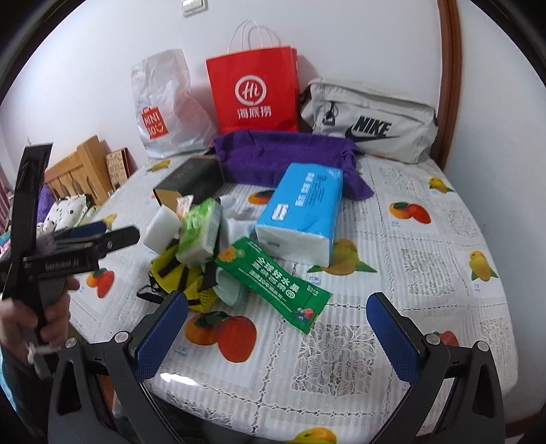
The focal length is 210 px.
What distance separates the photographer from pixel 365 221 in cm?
30.9

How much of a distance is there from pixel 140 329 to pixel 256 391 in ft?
0.485

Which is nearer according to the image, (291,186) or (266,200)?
(291,186)

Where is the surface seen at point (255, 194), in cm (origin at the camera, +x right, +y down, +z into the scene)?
(-4.0, -6.8, 37.9)

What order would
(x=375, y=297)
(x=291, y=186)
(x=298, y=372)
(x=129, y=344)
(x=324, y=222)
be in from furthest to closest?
(x=291, y=186) → (x=324, y=222) → (x=298, y=372) → (x=375, y=297) → (x=129, y=344)

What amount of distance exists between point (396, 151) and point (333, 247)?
0.355 m

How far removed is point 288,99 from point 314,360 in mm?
555

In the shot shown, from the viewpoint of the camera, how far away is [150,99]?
40.6 centimetres

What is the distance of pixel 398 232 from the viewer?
287mm

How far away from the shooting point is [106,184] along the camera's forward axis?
2.574 feet

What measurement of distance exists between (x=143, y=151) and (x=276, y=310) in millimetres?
918

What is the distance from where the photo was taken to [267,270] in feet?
0.755

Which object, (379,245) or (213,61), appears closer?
(379,245)

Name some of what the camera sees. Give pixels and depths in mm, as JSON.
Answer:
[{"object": "purple towel", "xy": [287, 157], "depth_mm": 469}, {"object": "blue tissue pack", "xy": [300, 212], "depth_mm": 244}, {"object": "green tissue pack", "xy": [200, 232], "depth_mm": 219}, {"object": "white sponge block", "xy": [162, 225], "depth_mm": 231}, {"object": "flat green packet", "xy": [273, 283], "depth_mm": 222}, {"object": "yellow pouch", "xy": [177, 276], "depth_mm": 238}]

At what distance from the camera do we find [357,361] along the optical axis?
0.552 ft

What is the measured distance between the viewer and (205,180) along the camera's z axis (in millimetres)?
353

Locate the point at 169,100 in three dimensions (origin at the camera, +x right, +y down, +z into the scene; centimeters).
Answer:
(-28.5, -34.6, 41.7)

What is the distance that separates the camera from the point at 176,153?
0.557m
